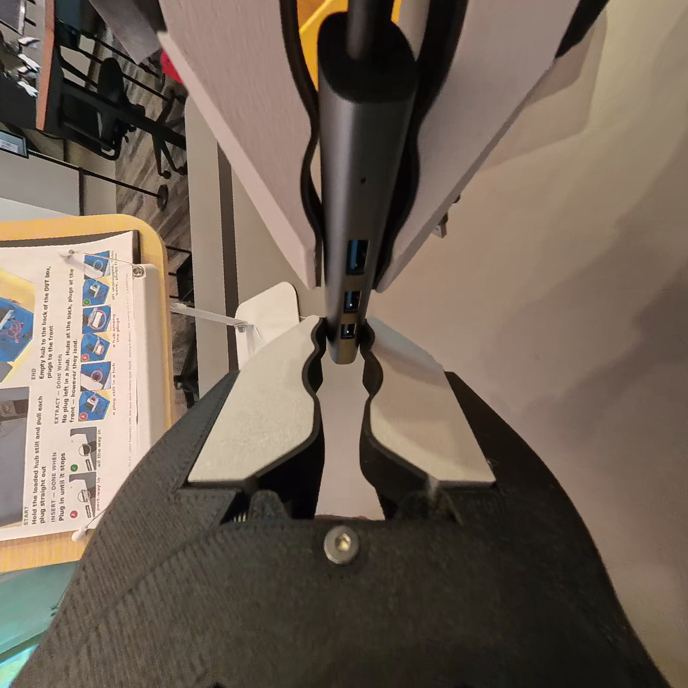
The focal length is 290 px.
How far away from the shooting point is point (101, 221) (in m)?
0.31

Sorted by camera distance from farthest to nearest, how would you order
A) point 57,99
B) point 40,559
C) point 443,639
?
point 57,99 > point 40,559 > point 443,639

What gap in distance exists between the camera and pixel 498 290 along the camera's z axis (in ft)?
0.76

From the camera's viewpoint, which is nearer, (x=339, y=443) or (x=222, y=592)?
(x=222, y=592)

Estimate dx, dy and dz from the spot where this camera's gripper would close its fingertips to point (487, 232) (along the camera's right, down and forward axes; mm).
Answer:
(118, -81, 95)

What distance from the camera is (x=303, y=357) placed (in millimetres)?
99

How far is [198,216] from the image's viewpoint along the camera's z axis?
615 mm

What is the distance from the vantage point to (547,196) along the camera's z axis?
0.21 meters

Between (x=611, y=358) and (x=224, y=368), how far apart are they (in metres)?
0.53

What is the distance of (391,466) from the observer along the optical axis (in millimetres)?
67

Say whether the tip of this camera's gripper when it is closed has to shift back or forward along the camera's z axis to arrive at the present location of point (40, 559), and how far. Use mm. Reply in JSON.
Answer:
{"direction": "forward", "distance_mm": 121}

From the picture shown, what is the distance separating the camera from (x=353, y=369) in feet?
1.09

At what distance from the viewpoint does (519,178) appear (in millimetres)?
223

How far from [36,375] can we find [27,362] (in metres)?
0.02

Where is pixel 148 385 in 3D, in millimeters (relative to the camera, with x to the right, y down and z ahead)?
(-186, 39, 273)

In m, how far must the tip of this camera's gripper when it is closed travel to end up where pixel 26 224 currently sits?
0.39

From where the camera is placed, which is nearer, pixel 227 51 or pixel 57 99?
pixel 227 51

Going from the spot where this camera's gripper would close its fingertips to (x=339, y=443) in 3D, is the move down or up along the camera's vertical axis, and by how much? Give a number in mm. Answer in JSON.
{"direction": "down", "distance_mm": 130}

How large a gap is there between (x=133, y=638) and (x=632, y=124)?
311 millimetres

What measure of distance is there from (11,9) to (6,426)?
3.48 meters

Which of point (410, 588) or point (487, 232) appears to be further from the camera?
point (487, 232)

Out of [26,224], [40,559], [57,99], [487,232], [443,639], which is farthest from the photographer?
[57,99]

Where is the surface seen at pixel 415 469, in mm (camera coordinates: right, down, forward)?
(16, 28, 64)

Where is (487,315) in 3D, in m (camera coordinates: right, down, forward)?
(0.118, -0.024, 0.237)

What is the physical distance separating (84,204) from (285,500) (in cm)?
603.8

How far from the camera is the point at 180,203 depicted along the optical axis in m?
2.51

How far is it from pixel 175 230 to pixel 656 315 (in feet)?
10.29
